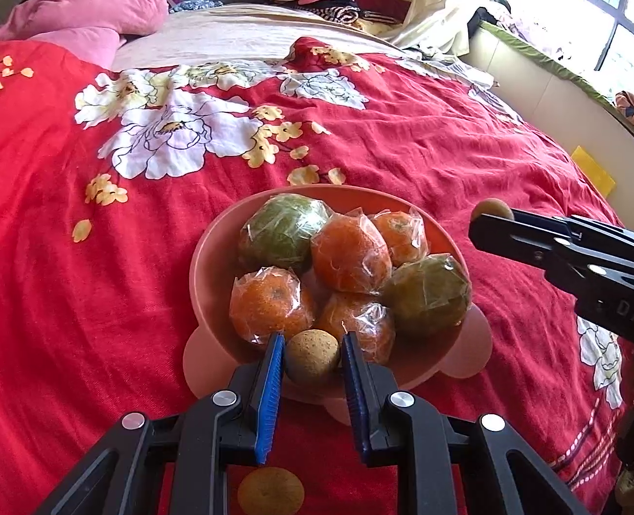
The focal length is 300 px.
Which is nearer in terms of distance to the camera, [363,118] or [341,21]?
[363,118]

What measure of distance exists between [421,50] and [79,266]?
1.787 m

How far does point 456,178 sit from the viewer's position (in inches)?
9.28

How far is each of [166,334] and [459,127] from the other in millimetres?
348

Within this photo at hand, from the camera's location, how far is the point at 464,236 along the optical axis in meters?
0.210

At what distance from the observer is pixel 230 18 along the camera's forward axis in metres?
0.764

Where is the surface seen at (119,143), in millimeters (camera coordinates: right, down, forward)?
(-174, -104, 211)

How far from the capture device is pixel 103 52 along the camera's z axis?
1.154 ft

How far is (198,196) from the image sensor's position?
0.188 metres

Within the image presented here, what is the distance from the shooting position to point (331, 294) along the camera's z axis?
5.63 inches

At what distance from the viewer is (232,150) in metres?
0.218

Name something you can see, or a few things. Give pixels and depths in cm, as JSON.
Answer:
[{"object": "small round tan fruit", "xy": [312, 359], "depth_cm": 11.0}]

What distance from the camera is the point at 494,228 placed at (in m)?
0.129

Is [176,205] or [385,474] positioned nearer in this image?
[385,474]

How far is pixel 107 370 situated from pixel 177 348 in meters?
0.038

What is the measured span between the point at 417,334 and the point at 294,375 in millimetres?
67

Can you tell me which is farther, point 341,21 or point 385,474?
point 341,21

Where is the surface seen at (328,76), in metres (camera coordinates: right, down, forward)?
(0.015, -0.229, 0.333)
